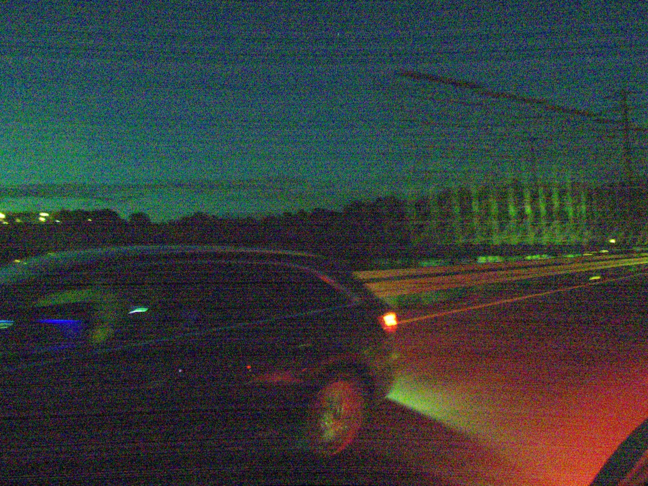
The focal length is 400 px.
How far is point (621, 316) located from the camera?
8114 mm

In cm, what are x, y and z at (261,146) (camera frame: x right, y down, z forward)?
(-42, -62, 265)

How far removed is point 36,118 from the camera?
4.71m

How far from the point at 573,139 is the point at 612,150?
14.2ft

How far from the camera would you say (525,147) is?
45560 millimetres

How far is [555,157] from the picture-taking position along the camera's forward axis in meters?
42.9

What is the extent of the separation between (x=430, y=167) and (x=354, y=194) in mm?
8869

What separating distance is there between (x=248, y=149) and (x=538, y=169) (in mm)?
51676

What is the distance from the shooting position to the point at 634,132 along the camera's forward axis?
170 ft

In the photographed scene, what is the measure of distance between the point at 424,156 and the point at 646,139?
1424 inches

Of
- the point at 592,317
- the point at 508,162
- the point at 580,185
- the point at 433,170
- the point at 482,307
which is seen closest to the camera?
the point at 592,317

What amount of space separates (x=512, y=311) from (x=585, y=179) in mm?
45264

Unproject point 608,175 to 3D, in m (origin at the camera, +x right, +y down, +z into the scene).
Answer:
(33.63, -7.62, 47.95)

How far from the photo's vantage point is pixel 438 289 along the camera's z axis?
9.84 meters

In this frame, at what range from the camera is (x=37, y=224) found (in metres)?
4.67

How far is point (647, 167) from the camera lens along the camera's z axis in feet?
175

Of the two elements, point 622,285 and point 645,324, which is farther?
point 622,285

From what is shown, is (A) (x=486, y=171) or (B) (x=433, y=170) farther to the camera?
(A) (x=486, y=171)

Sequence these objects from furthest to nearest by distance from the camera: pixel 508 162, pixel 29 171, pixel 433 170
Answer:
pixel 508 162
pixel 433 170
pixel 29 171

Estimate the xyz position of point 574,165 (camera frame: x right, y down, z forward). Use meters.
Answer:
(28.50, -8.57, 46.26)

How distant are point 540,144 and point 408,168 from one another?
18.3 m

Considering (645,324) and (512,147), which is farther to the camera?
(512,147)

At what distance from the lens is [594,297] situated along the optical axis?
34.9 feet
